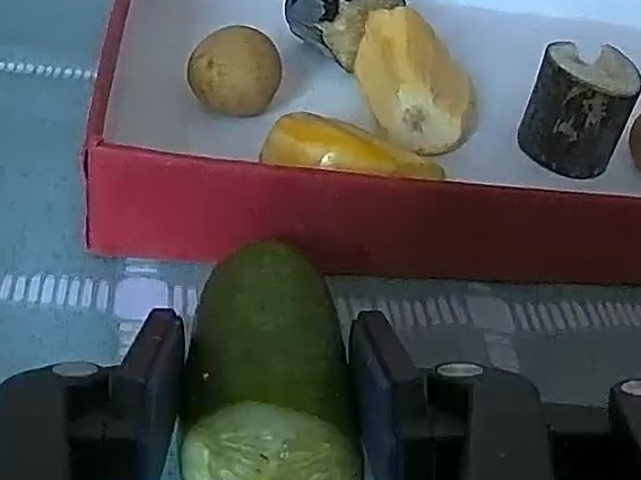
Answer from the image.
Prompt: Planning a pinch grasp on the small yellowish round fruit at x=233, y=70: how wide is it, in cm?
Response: 2.9 centimeters

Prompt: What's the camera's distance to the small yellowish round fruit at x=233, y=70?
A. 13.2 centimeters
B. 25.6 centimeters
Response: B. 25.6 centimeters

